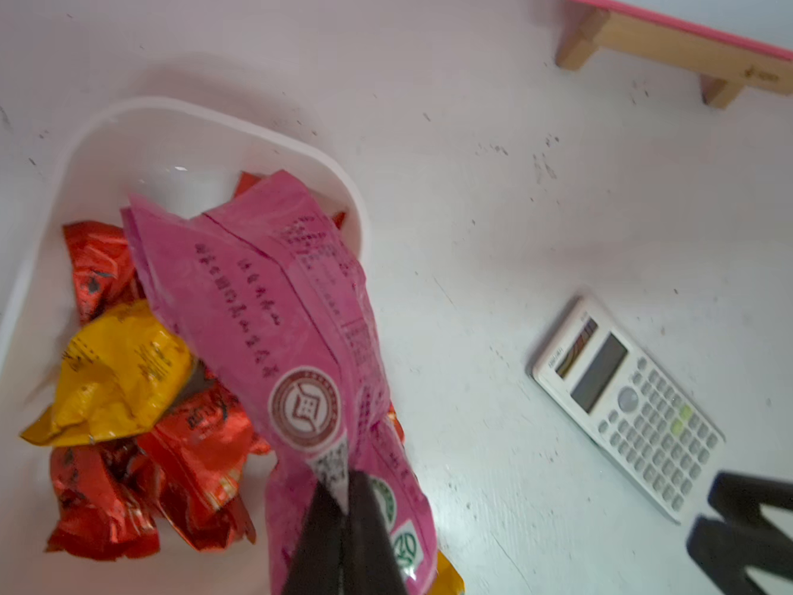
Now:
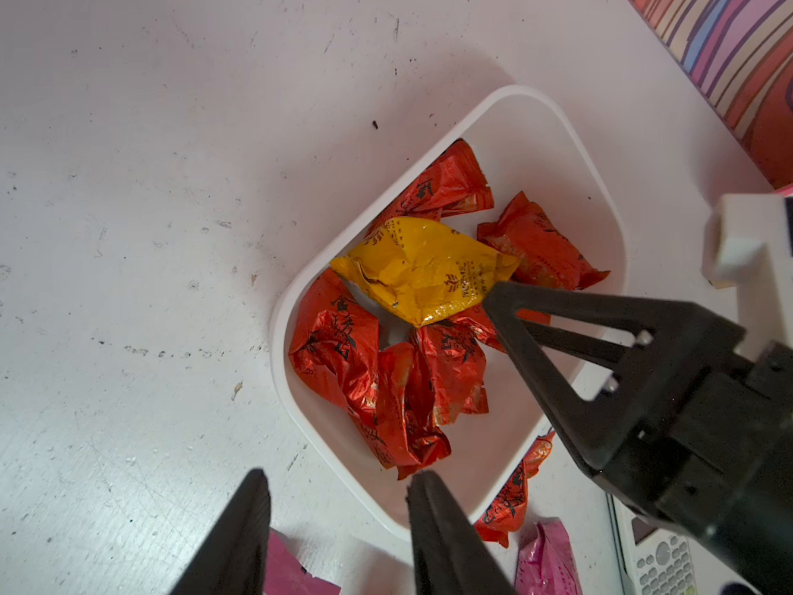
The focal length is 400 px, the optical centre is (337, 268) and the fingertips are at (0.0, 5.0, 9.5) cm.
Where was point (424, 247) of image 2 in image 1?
[112, 347]
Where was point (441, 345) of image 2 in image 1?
[190, 424]
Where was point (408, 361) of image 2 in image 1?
[157, 467]
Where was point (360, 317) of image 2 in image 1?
[83, 462]
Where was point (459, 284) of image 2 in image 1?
[149, 371]
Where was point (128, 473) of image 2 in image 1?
out of view
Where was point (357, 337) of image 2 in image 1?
[84, 486]
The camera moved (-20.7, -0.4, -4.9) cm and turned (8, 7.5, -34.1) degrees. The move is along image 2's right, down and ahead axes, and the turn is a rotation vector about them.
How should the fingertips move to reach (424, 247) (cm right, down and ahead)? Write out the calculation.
Same point in image 1: (112, 347)
Lens distortion: small
Without the rotation = (112, 347) rotated by (-8, -7.5, 34.1) degrees = (12, 240)
Shift in x = 12 - 424 = -412 px
Pixels from centre = 12 - 337 = -325 px
Depth = (focal length * move right - pixels from centre * move ahead) / shift = (400 * (-20.7) - (-325) * (-4.9)) / (-412) = (-8280 - 1592.5) / (-412) = -9872.5 / (-412) = 24.0 cm
Right of the camera = (x - centre x) * depth / focal length = (424 - 337) * 24.0 / 400 = 5.2 cm
Down from the camera = (y - centre y) * depth / focal length = (247 - 268) * 24.0 / 400 = -1.3 cm
From the fingertips = (right, down, depth) - fingertips = (5.2, -1.3, 24.0) - (0.0, 5.0, 9.5) = (5.2, -6.3, 14.5) cm
Between the fingers? no
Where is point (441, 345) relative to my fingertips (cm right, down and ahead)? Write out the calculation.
Same point in image 1: (190, 424)
Lens distortion: small
Without the rotation = (190, 424) rotated by (-8, -7.5, 34.1) degrees = (31, 360)
Shift in x = 31 - 441 = -410 px
Pixels from centre = 31 - 337 = -306 px
Depth = (focal length * move right - pixels from centre * move ahead) / shift = (400 * (-20.7) - (-306) * (-4.9)) / (-410) = (-8280 - 1499.4) / (-410) = -9779.4 / (-410) = 23.9 cm
Right of the camera: about 6.2 cm
Down from the camera: about 4.3 cm
From the fingertips = (right, down, depth) - fingertips = (6.2, 4.3, 23.9) - (0.0, 5.0, 9.5) = (6.2, -0.7, 14.4) cm
Between the fingers? no
